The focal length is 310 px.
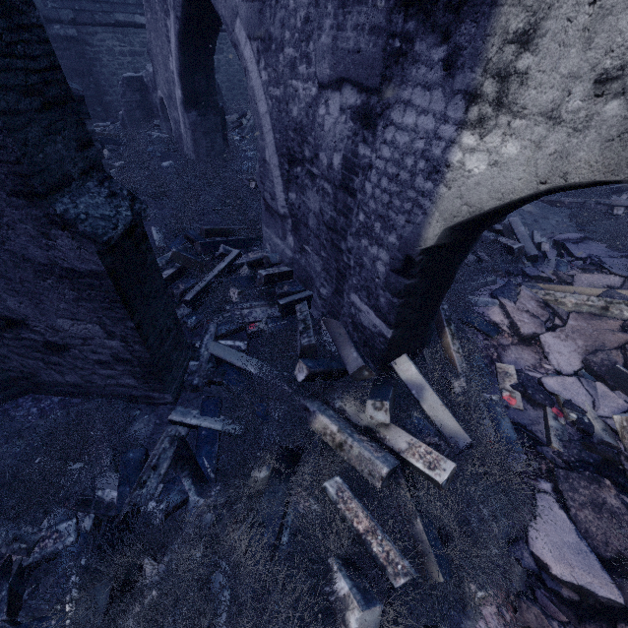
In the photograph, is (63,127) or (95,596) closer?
(63,127)

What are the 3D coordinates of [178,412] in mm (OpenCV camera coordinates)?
(-1464, 1072, 3405)

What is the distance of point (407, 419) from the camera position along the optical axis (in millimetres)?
3257

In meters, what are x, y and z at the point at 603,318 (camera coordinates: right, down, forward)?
(4.27, 0.07, 4.64)

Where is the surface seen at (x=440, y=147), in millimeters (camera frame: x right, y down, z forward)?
(848, -1118, 2114)

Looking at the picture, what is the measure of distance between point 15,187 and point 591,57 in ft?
10.2

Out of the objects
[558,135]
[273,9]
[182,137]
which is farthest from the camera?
[182,137]

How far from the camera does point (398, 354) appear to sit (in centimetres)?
366

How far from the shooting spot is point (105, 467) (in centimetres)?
288

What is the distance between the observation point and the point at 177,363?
11.7ft

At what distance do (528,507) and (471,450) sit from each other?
0.74 meters

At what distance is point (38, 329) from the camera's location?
2.81 m

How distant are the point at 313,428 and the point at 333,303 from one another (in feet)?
5.39

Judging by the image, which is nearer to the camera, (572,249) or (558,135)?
(558,135)

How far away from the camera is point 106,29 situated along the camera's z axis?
1083 centimetres

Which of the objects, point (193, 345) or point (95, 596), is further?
point (193, 345)

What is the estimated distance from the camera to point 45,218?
206cm

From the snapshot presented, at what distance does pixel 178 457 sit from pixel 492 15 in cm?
396

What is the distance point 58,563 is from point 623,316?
23.6ft

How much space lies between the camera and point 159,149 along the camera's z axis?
9.46 meters

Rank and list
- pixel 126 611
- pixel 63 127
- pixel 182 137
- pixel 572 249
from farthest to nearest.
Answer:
pixel 182 137, pixel 572 249, pixel 126 611, pixel 63 127

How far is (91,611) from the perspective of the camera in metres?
2.19

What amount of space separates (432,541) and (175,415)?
8.81 ft
